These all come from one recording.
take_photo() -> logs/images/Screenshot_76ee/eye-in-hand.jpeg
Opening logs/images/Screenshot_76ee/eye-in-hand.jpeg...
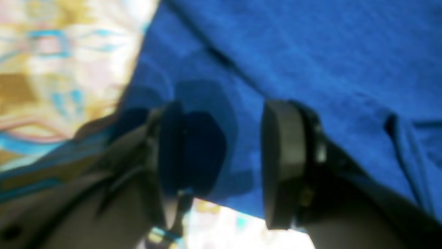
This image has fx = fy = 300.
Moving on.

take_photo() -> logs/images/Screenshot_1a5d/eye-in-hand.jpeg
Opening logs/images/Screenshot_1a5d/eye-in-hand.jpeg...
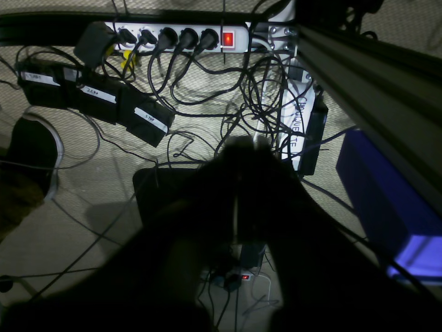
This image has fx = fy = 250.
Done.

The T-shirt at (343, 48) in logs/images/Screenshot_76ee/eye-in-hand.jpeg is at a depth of twenty-three centimetres.
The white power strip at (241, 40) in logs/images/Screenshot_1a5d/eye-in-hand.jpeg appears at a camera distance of fifty-six centimetres.
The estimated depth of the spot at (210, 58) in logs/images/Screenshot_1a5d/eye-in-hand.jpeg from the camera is sixty-two centimetres.
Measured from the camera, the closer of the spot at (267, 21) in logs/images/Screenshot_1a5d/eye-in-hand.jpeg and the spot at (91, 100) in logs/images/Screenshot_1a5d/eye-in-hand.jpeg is the spot at (267, 21) in logs/images/Screenshot_1a5d/eye-in-hand.jpeg.
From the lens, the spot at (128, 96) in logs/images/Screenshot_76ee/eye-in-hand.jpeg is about fourteen centimetres away.
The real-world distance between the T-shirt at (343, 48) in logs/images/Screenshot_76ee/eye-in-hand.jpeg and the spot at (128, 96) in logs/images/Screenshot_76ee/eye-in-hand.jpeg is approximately seventeen centimetres.
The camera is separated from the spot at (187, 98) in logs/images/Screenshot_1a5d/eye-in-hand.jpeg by sixty-eight centimetres.
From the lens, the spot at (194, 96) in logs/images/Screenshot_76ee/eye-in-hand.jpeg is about sixteen centimetres away.
